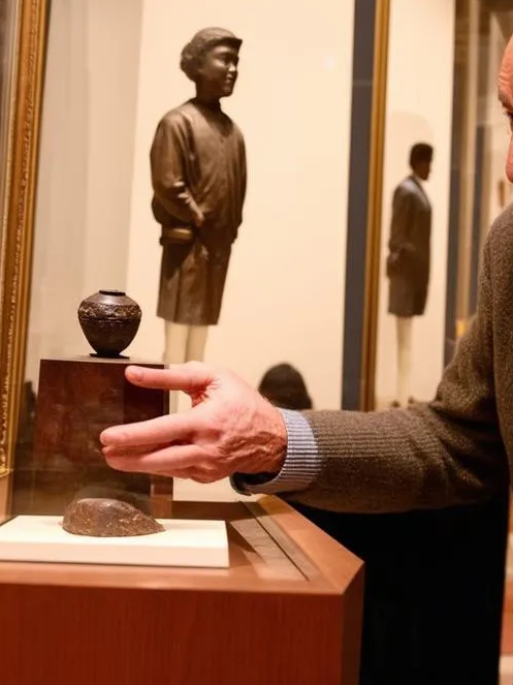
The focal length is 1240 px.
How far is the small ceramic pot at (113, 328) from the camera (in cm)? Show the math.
Edges: (109, 290), (109, 358)
Actual size ≈ 8.2 cm
Size in pixels = 358 - 290 = 68 px
Depth = focal length · actual size / size in pixels = 1240 · 8.2 / 68 = 149.5 cm
